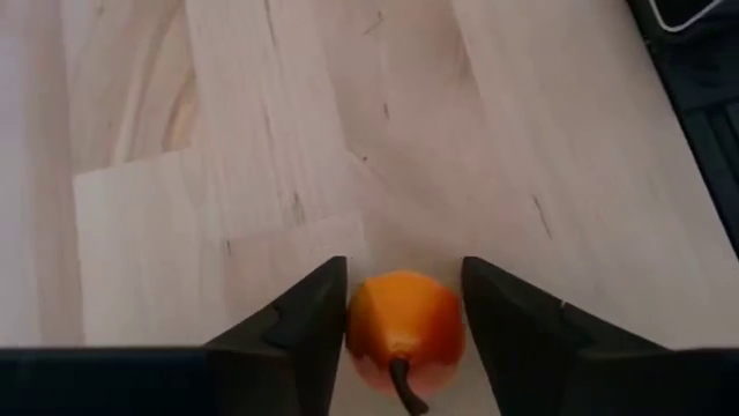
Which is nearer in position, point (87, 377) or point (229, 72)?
point (87, 377)

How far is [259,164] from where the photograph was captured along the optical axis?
119 mm

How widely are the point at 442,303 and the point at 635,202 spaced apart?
0.222ft

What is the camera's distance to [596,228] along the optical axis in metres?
0.110

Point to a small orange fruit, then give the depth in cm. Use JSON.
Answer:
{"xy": [403, 324], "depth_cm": 8.7}

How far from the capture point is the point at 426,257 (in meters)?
0.111

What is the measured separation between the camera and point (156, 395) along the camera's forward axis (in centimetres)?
3.5

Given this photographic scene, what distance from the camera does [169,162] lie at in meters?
0.121

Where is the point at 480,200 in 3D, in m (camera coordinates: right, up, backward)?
(0.033, 0.003, -0.113)

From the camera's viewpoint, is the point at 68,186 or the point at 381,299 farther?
the point at 68,186

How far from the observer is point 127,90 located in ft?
0.412

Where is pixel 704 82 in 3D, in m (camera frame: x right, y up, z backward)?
(0.099, 0.038, -0.110)

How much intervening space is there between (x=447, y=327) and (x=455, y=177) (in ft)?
0.150

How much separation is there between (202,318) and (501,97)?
0.115 meters

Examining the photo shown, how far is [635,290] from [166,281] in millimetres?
139

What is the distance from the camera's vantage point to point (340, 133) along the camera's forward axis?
4.68 inches

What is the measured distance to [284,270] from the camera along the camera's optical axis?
0.113m

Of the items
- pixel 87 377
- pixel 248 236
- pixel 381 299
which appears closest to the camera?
pixel 87 377
